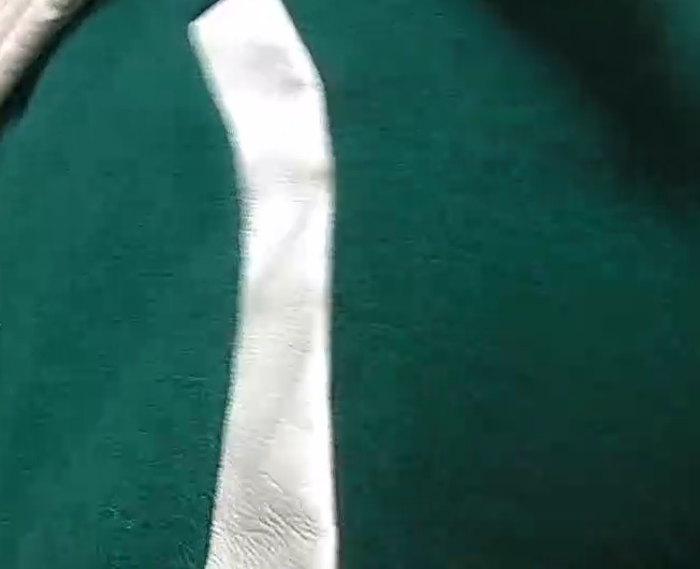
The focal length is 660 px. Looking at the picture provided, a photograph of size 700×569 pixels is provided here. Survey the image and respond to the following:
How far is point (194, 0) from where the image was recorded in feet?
0.60

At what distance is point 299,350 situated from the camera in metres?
0.13

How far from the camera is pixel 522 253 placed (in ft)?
0.37

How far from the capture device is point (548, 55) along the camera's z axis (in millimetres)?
119

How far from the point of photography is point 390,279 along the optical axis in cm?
12.4

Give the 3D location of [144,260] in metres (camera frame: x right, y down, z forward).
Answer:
(-0.052, -0.007, 0.165)

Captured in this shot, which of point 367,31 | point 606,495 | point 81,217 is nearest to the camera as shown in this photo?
point 606,495

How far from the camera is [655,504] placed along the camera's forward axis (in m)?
0.09

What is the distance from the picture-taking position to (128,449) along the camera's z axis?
0.15 m

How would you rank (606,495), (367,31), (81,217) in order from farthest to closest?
(81,217) > (367,31) > (606,495)

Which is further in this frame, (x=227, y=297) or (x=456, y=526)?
(x=227, y=297)

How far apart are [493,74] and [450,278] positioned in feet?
0.14

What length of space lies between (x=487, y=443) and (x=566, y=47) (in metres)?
0.08

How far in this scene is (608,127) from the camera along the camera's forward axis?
0.11m

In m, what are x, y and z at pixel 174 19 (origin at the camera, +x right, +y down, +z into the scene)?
(-0.048, -0.084, 0.187)

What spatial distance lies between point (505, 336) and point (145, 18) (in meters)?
0.16

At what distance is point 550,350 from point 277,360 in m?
0.06

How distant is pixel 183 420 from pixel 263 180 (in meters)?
0.06

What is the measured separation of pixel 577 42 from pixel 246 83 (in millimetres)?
81

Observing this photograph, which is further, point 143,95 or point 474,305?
point 143,95

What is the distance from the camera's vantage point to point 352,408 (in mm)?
120

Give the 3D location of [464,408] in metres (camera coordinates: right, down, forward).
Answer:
(0.020, 0.020, 0.110)

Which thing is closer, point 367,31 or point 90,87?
point 367,31
